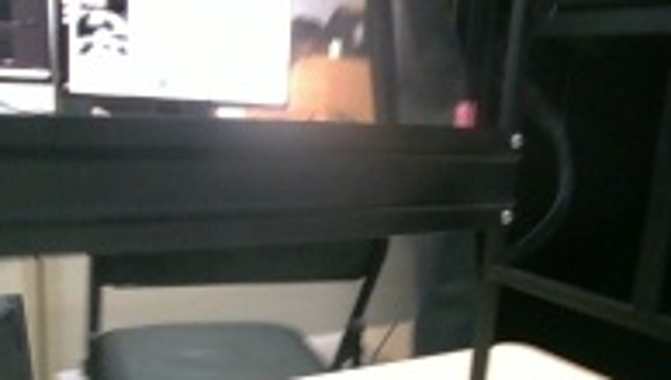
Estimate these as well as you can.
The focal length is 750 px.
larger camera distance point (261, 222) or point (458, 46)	point (458, 46)
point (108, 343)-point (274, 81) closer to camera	point (108, 343)
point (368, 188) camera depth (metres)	0.4
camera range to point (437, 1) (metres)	1.7
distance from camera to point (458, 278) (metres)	1.7
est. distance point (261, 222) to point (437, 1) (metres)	1.4
